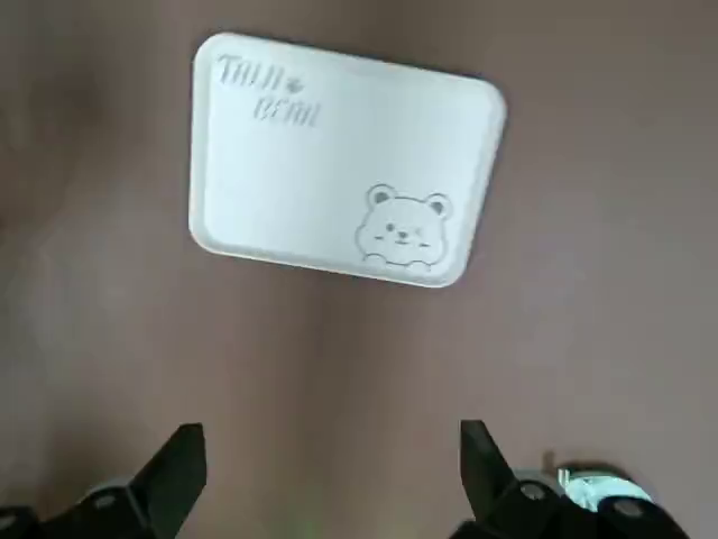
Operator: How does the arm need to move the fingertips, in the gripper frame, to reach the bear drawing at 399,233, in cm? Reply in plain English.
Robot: 5.1 cm to the right, 5.9 cm up and 33.9 cm forward in the hand's frame.
